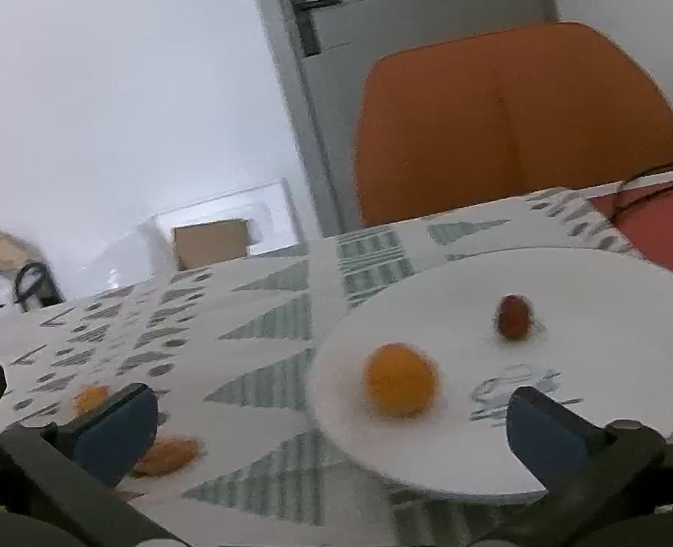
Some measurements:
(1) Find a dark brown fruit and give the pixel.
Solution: [513, 317]
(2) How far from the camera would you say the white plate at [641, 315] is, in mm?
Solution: 276mm
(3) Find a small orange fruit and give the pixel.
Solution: [398, 380]
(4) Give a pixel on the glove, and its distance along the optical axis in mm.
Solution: I can't answer that: there isn't a glove in the photo.
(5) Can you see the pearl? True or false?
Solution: False
